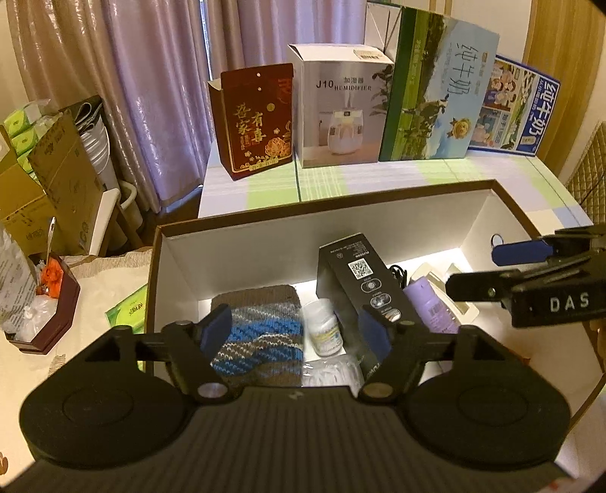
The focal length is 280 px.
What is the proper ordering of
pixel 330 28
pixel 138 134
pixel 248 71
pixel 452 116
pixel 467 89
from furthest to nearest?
pixel 138 134, pixel 330 28, pixel 452 116, pixel 467 89, pixel 248 71

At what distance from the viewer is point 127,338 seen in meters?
0.080

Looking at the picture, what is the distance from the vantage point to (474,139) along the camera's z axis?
19.32 inches

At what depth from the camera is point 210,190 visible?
41.5cm

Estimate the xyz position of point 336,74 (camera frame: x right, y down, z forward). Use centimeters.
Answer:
(5.4, -22.5, 33.3)

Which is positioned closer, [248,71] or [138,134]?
[248,71]

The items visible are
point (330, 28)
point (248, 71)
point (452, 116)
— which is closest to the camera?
point (248, 71)

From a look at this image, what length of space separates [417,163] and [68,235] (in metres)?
0.952

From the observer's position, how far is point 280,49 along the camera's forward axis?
1.050 m

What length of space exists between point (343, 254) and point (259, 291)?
0.092 m

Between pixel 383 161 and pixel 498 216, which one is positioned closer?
pixel 498 216

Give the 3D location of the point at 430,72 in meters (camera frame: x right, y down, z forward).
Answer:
(0.203, -0.254, 0.337)

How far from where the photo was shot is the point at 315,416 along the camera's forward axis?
52 millimetres

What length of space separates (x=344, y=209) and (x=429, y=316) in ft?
0.433

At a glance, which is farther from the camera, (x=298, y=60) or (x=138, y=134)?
(x=138, y=134)

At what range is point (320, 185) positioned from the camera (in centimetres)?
42.3

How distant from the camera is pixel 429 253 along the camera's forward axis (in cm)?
32.4

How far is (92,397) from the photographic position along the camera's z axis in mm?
47

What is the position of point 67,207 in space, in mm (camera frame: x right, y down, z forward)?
(-723, -105, 674)

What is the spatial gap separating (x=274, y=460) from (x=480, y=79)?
1.786 ft

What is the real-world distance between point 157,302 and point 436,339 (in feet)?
0.561

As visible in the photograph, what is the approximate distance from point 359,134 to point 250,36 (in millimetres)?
955

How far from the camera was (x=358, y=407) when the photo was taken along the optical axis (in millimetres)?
54
